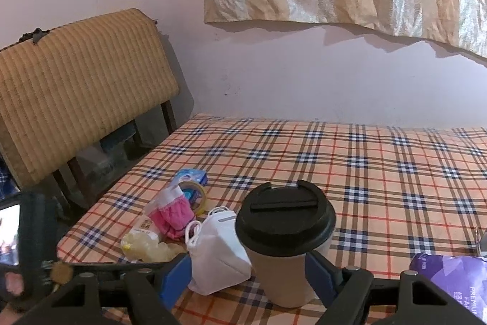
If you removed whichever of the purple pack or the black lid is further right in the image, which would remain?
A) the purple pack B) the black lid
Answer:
B) the black lid
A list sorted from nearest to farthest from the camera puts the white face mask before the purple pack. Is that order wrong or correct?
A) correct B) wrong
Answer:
B) wrong
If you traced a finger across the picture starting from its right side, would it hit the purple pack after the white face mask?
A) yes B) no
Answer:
B) no
